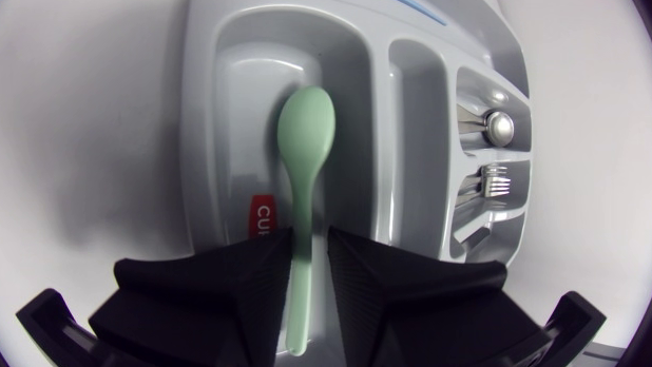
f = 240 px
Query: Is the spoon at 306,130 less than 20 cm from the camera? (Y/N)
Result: Y.
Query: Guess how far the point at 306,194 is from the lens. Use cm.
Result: 9.6 cm.
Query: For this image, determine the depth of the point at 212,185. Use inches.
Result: 2.8 in.
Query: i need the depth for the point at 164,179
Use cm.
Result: 8.4 cm.
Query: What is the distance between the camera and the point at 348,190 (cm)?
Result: 10.3 cm.
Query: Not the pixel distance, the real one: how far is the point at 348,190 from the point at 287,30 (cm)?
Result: 7.1 cm.
